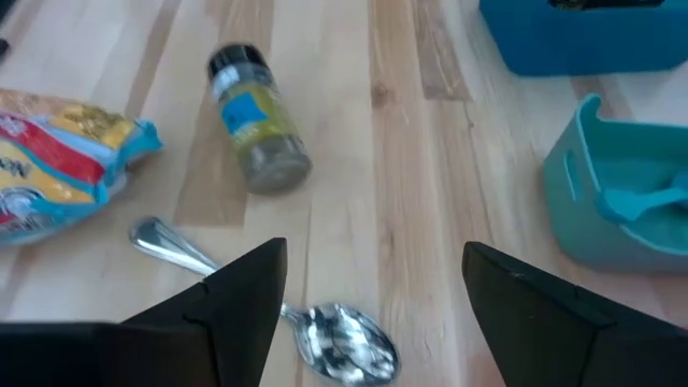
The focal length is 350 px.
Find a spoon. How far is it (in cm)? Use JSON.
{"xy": [347, 349], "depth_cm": 18.1}
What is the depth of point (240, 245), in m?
0.22
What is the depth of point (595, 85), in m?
0.30
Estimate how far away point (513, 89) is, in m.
0.29
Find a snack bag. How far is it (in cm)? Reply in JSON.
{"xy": [70, 145], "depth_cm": 19.8}
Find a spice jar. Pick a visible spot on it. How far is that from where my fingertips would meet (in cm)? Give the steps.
Where the fingertips would meet: at (378, 253), depth ≈ 10.9 cm
Spice jar: at (275, 165), depth ≈ 20.6 cm
Ahead = object depth - fingertip depth = 20.6 - 10.9 = 9.7 cm
Right of the fingertips ≈ -5.1 cm
Down from the fingertips ≈ -3.6 cm
Straight-line distance = sqrt(ahead^2 + right^2 + down^2) = sqrt(9.7^2 + (-5.1)^2 + (-3.6)^2) = 11.5 cm
